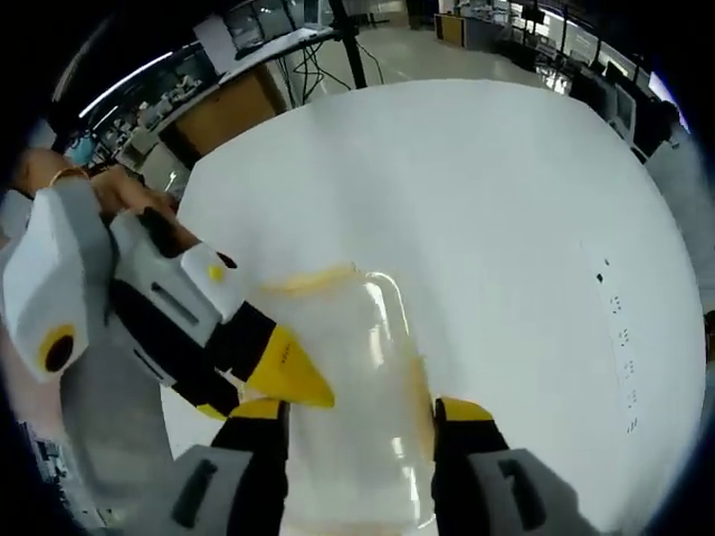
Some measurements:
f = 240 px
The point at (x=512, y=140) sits 10.0 inches from the camera.
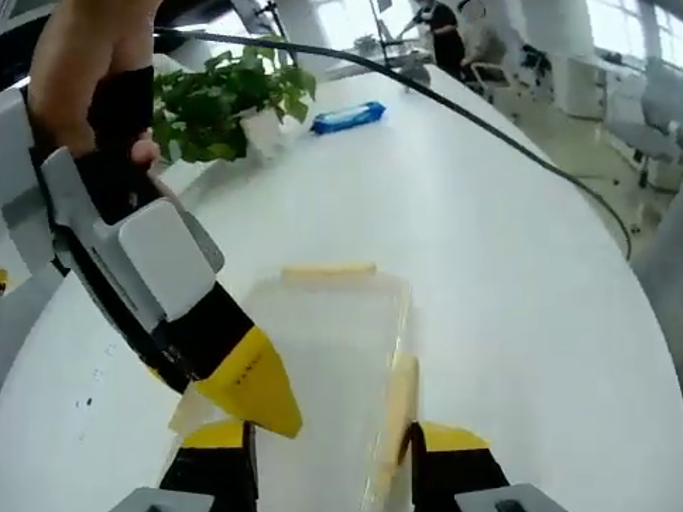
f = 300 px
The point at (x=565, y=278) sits 8.1 inches from the camera.
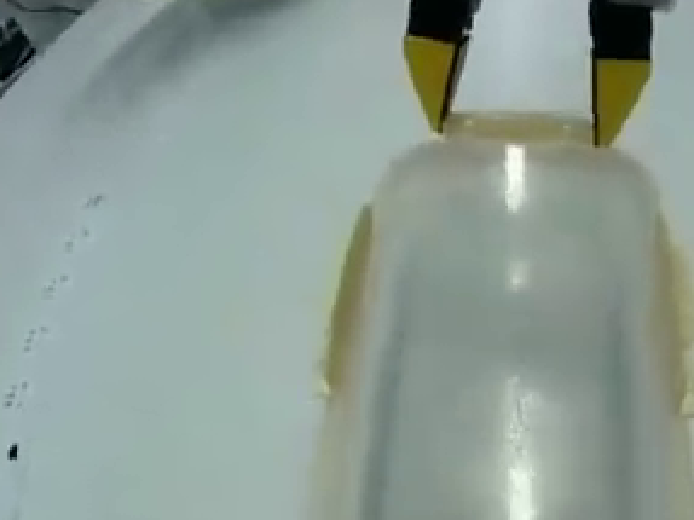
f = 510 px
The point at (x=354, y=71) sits 15.8 inches from the camera.
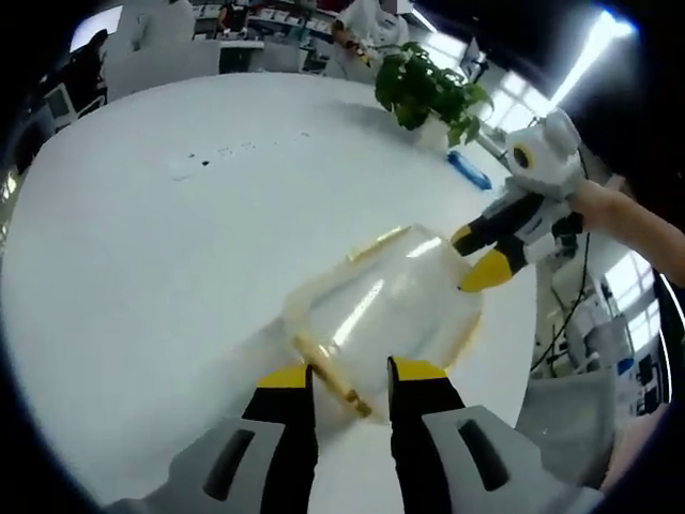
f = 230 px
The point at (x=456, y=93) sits 17.2 inches from the camera.
